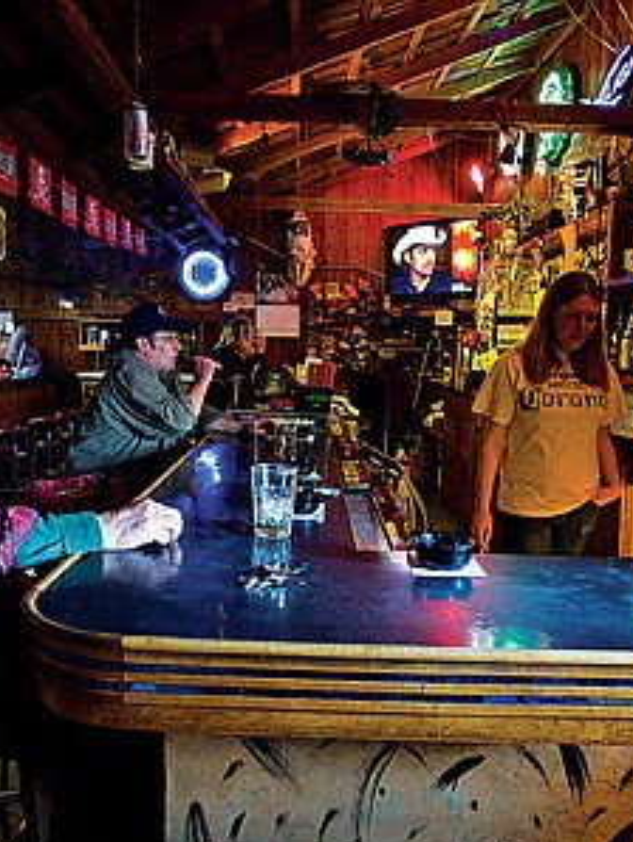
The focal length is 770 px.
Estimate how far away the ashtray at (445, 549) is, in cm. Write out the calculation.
Opposite edges: (408, 551), (474, 551)
Physical size ~ 13.1 cm
Apparent size = 474 - 408 = 66 px
Depth = focal length * physical size / apparent size = 770 * 13.1 / 66 = 152.8 cm
